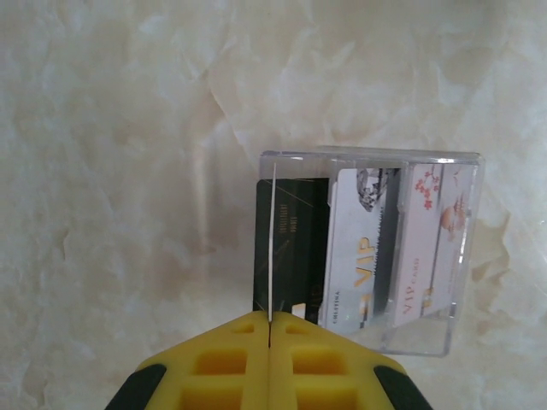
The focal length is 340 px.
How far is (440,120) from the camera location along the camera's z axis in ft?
0.637

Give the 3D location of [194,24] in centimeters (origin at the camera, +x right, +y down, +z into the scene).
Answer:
(-4.8, -11.9, 21.7)

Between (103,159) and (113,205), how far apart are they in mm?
35

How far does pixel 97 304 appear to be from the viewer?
27.8 cm

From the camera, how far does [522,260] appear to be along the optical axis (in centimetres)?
19.8

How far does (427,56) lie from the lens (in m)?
0.190

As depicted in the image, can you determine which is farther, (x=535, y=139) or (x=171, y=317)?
(x=171, y=317)

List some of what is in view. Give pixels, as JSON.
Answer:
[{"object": "clear tray", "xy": [462, 256]}]

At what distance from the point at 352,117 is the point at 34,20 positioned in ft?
0.773

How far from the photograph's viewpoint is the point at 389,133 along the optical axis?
20.2 centimetres

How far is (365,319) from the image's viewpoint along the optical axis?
187 millimetres

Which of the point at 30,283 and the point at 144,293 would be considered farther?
the point at 30,283

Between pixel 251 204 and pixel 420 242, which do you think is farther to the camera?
pixel 251 204

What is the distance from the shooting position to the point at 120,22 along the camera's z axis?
227 mm

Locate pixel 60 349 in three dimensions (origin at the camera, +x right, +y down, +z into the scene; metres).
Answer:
(-0.186, 0.127, 0.298)

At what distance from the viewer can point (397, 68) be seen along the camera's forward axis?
194 millimetres

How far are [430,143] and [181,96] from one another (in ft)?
0.531

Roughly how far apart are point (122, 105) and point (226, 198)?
10.0 centimetres
